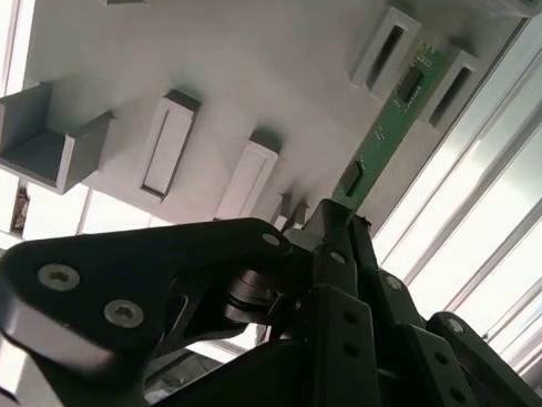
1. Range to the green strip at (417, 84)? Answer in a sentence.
From the viewpoint of this photo, the green strip at (417, 84) is 6.2 inches away.
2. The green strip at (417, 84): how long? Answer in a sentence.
Taking its longest dimension, the green strip at (417, 84) measures about 2.5 inches.
